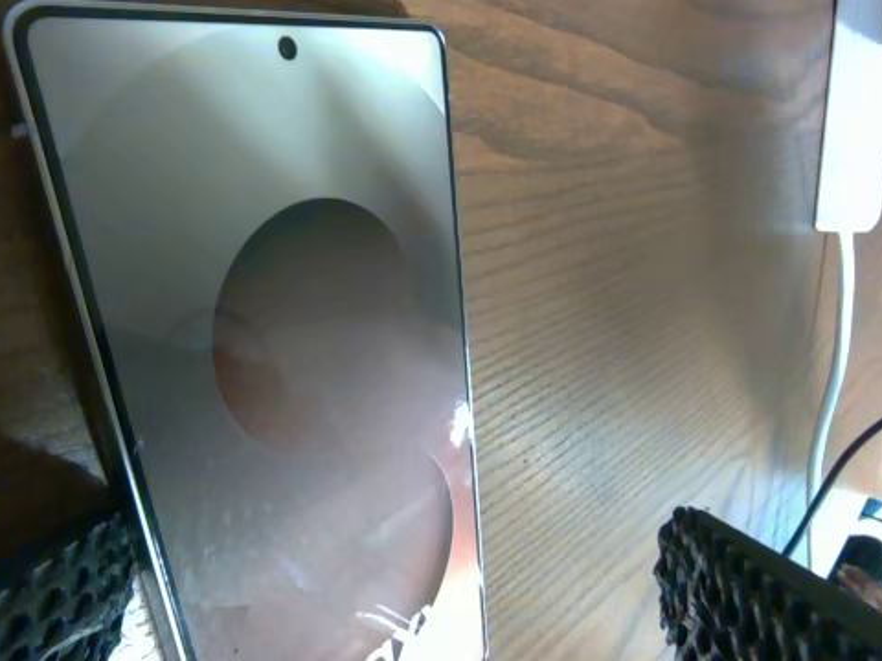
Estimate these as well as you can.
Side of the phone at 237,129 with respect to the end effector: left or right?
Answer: left
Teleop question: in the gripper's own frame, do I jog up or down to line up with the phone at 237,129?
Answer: up
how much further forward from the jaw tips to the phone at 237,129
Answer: 23 millimetres
